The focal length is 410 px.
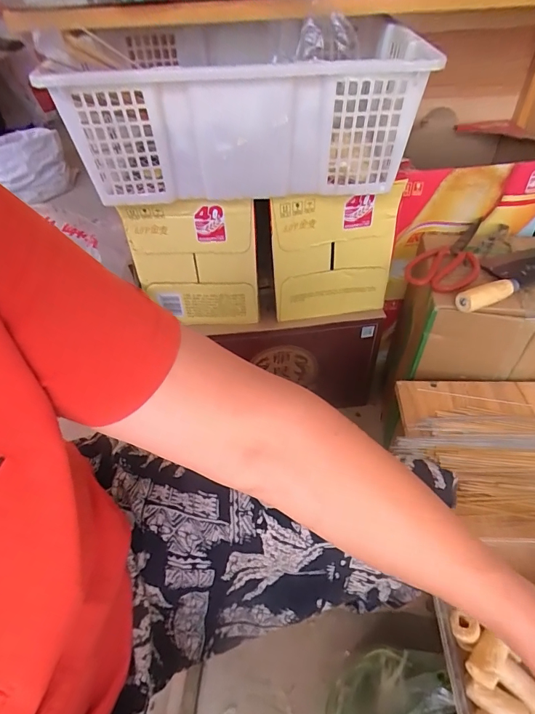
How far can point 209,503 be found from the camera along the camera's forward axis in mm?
363

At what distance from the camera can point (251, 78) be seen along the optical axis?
0.452m

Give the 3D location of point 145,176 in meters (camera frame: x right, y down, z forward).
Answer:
(-0.165, -0.245, 0.553)

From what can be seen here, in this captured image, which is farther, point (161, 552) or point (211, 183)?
point (211, 183)

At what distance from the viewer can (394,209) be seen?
2.139ft

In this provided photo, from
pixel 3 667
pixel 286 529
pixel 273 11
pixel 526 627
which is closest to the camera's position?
pixel 3 667

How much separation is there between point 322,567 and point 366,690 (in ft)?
1.113

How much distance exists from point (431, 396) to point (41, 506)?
57.8 cm

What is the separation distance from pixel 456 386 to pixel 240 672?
0.571m

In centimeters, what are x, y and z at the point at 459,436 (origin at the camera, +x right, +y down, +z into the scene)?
(27.4, 11.4, 58.0)

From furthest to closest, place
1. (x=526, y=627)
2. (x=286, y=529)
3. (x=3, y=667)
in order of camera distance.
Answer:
(x=286, y=529), (x=526, y=627), (x=3, y=667)

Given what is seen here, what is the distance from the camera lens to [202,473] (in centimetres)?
27.8

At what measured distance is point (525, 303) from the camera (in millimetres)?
590

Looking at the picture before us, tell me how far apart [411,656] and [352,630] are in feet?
0.419

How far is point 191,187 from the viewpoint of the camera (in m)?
0.558

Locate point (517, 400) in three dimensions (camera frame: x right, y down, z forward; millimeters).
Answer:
(385, 68, 627)

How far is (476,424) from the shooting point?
593 mm

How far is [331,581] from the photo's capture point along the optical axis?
1.166 feet

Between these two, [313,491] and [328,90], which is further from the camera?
[328,90]

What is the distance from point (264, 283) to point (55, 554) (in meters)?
0.719

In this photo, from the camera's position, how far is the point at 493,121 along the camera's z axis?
31.78 inches

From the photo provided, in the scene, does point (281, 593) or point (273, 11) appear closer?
point (281, 593)

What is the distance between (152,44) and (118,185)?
30.2 centimetres
